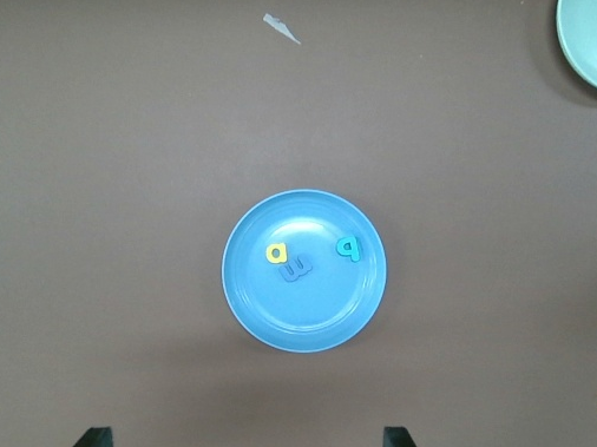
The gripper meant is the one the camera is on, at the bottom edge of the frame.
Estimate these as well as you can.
How far left or right should I steer the arm to line up with the blue plate seen at (304, 319)?
a: left by 4.3 centimeters
b: right by 4.3 centimeters
b
Please report the distance between the lens and the blue plate seen at (304, 319).
a: 84.7 centimeters
b: 57.3 centimeters
c: 125.3 centimeters
d: 185.2 centimeters
b
